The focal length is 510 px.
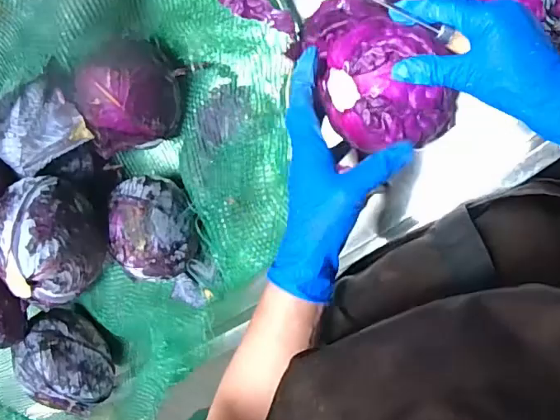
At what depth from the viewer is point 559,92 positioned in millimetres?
303

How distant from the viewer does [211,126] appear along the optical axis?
1.710 feet

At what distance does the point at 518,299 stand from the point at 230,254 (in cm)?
32.9

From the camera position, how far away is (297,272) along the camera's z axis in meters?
0.382

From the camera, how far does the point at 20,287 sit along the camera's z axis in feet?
1.494

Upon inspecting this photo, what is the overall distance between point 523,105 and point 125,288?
524 millimetres

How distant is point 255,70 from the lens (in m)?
0.480

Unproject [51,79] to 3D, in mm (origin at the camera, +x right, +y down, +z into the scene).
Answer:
(-265, -127, 522)

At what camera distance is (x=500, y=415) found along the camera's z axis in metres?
0.206

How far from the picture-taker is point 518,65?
30.9 cm

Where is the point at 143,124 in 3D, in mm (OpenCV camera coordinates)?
(-137, -78, 491)

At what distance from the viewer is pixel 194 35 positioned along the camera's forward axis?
1.593 feet

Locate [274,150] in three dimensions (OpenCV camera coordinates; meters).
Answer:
(-0.005, -0.058, 0.505)

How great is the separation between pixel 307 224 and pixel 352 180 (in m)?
0.047

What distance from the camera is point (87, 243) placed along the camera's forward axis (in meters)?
0.484
